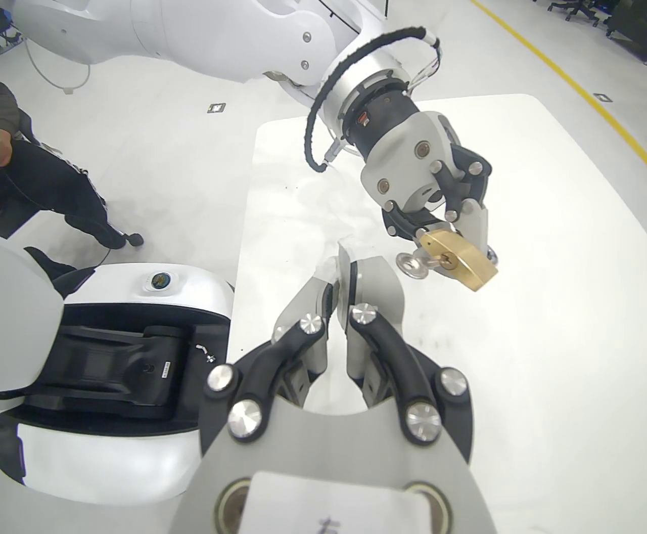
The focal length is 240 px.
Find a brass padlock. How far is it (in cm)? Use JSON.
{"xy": [466, 264], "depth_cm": 13.9}
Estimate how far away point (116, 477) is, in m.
0.445
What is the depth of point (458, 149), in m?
0.158
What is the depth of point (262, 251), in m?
0.357
